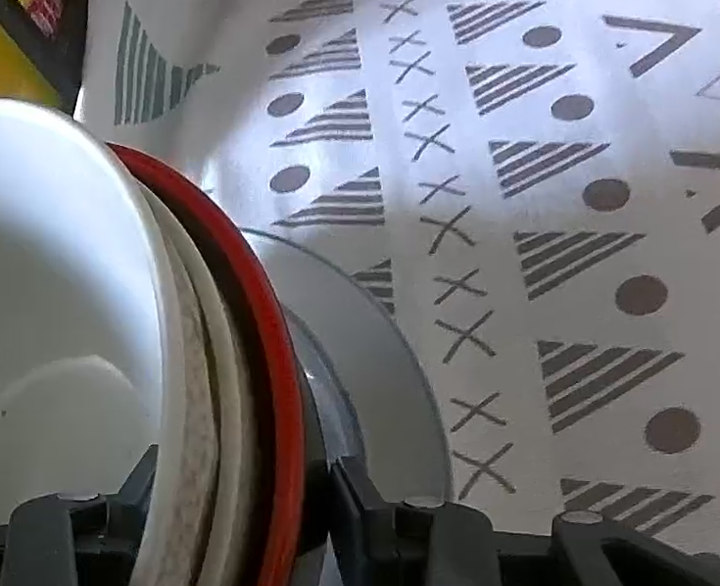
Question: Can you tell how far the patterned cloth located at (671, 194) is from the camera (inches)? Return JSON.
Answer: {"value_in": 10.0}

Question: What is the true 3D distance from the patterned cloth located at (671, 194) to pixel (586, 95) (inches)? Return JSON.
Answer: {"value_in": 2.4}

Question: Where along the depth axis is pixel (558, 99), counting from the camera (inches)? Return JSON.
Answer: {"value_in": 11.5}

